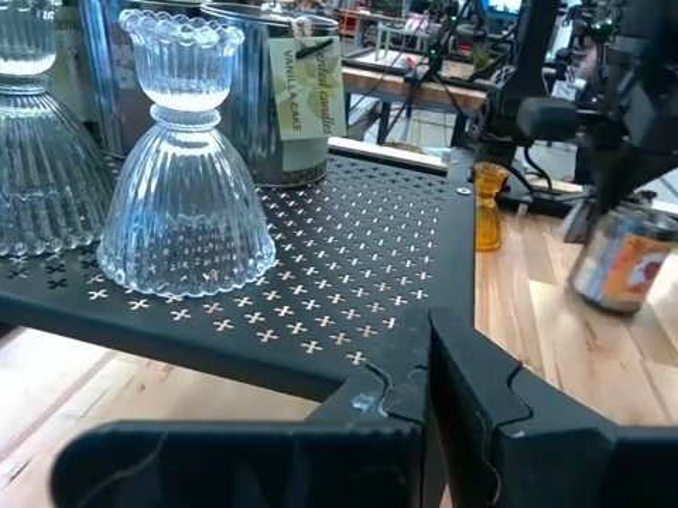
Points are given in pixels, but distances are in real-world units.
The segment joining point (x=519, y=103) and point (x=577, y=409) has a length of 56 cm.
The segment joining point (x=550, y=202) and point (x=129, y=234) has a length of 59 cm.
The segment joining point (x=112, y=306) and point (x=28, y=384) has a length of 19 cm.
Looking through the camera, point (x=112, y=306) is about 16 cm away.
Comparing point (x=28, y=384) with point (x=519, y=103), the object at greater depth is point (x=519, y=103).
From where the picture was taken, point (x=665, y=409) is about 32 cm away.
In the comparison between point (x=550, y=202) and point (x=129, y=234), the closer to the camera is point (x=129, y=234).
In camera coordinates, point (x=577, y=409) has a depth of 6 cm.
